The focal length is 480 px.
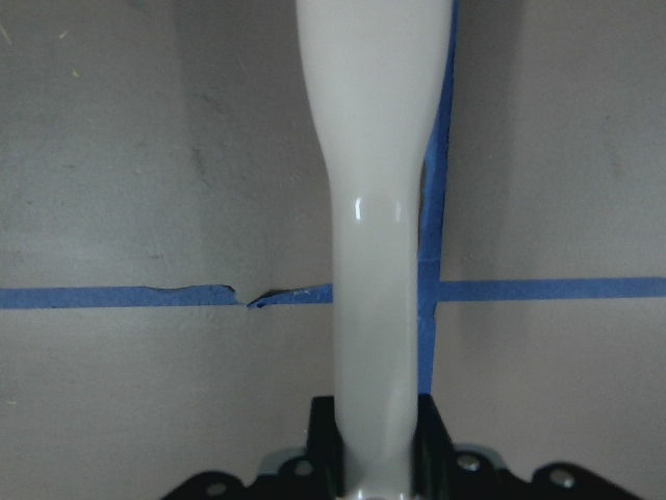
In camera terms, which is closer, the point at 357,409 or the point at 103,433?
the point at 357,409

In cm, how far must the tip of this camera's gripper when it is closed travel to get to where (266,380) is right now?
8.0

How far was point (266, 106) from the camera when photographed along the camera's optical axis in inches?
7.07

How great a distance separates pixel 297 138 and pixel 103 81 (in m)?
0.073

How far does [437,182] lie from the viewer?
7.50 inches

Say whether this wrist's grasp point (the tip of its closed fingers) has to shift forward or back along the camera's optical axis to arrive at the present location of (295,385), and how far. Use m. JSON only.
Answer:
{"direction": "forward", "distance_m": 0.068}

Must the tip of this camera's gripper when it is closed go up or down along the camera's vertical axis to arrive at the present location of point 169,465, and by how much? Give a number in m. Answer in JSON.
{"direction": "down", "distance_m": 0.051}

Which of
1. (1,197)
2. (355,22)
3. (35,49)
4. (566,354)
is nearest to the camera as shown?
(355,22)

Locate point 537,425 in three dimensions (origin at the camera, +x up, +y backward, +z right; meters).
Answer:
(-0.086, -0.239, 0.101)

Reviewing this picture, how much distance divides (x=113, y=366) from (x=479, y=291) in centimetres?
16.9

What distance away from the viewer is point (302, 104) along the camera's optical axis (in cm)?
17.9

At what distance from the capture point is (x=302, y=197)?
193mm

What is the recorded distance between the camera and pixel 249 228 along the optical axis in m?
0.198

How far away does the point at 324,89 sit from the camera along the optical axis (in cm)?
13.3

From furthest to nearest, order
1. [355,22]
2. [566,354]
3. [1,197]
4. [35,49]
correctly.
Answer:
[566,354] > [1,197] > [35,49] > [355,22]

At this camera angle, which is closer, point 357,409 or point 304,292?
point 357,409

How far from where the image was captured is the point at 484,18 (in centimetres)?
16.8

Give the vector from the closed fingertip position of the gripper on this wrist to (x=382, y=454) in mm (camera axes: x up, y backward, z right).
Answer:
(0, 22, 2)

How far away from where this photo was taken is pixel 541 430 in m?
0.240

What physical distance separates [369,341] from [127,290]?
122mm

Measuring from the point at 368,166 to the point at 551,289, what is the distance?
12.1 centimetres

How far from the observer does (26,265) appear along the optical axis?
20.4 cm

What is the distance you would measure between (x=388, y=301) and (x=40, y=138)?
14.7cm

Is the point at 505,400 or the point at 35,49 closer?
the point at 35,49

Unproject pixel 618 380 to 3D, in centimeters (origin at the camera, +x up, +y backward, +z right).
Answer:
(-6.1, -22.9, 13.5)

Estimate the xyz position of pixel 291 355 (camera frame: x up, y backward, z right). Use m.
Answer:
(-0.048, -0.222, -0.019)

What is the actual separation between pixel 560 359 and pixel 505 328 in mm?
33
